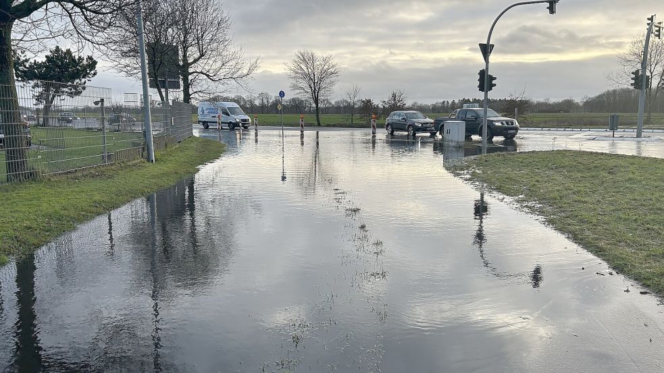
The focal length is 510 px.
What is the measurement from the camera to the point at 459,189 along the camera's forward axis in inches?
474

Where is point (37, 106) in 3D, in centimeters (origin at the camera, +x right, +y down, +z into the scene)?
(-706, -191, 1213)

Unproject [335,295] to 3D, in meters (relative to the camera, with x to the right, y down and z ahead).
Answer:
(0.03, 1.10, 5.12)

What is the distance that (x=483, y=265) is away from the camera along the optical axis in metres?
6.18

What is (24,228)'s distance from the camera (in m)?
7.59

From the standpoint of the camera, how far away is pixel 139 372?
360 centimetres

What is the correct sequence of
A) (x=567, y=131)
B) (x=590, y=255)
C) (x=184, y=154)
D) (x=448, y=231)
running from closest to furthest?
1. (x=590, y=255)
2. (x=448, y=231)
3. (x=184, y=154)
4. (x=567, y=131)

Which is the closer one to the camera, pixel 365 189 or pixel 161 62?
pixel 365 189

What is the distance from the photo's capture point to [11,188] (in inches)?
420

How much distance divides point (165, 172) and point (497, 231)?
34.2ft

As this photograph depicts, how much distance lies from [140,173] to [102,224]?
6071 millimetres

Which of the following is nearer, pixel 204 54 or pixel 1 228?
pixel 1 228

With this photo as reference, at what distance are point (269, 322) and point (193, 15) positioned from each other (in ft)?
99.3

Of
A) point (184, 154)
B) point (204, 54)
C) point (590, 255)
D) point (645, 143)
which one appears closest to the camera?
point (590, 255)

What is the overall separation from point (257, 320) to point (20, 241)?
4.48 m

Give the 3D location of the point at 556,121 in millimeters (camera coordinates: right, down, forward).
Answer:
(23309, -6740, 52625)

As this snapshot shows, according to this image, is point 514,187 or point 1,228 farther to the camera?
point 514,187

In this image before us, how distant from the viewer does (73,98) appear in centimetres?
1308

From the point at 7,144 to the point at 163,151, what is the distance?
26.4ft

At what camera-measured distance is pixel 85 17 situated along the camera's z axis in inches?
489

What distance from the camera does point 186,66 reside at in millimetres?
31453

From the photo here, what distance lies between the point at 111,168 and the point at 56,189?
359 centimetres

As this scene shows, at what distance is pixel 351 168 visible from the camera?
642 inches
